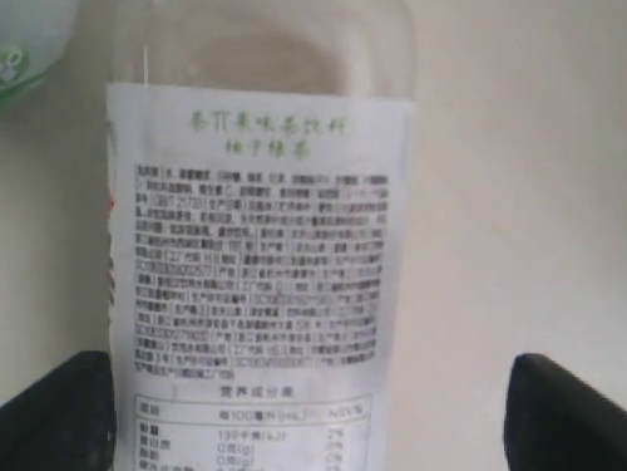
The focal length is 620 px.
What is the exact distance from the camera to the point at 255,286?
113mm

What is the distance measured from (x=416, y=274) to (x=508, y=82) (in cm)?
6.0

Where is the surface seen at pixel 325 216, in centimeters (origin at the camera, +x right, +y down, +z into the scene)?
(0.2, -0.3, 11.1)

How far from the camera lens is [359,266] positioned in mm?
115

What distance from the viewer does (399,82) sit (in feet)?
0.548

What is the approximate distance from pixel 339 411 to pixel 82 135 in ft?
0.332

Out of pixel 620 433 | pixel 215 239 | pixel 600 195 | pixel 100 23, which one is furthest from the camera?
pixel 600 195

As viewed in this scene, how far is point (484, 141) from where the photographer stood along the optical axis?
0.175m

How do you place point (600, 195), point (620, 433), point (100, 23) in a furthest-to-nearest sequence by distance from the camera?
1. point (600, 195)
2. point (100, 23)
3. point (620, 433)

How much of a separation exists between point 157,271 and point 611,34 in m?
0.138

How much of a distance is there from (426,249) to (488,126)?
3.9 centimetres

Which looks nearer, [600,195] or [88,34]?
[88,34]

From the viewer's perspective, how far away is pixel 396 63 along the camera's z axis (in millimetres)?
166

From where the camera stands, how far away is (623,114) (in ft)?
0.577

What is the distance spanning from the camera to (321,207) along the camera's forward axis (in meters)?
0.111

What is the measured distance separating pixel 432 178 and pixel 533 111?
0.034 meters

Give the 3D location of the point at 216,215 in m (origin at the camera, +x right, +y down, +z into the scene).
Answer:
(-0.017, -0.004, 0.109)

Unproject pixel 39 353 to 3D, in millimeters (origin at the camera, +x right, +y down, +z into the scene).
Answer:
(-79, 34, 180)

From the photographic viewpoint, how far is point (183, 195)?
109 millimetres

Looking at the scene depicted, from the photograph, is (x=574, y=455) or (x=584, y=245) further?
(x=584, y=245)

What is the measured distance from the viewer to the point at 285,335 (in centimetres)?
11.5

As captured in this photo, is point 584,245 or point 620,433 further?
point 584,245

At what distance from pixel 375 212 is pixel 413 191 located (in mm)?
66
